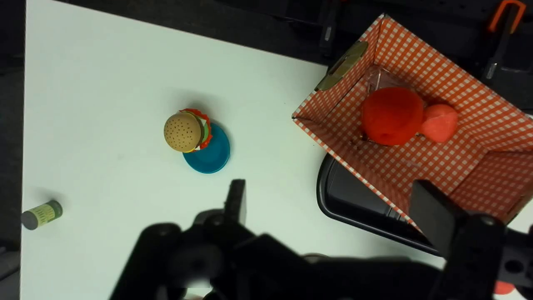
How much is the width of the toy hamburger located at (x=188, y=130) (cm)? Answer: 7.9 centimetres
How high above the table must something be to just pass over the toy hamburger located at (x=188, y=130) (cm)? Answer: 7.0 centimetres
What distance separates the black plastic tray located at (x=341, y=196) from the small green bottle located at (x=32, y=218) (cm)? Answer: 63.8 centimetres
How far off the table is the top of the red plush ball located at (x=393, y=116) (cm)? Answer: 10.2 centimetres
